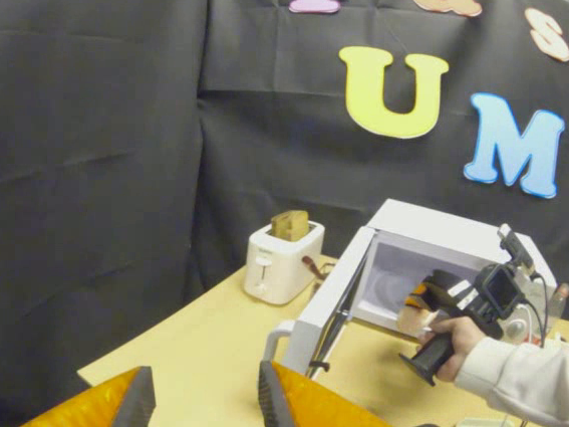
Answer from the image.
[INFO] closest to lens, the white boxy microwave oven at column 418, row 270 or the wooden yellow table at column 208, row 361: the wooden yellow table
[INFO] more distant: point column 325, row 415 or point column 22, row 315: point column 22, row 315
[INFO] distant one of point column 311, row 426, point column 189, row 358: point column 189, row 358
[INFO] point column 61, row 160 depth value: 66.0 cm
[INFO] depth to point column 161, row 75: 88.3 cm
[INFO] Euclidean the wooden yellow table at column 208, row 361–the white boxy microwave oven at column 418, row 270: 52.9 cm
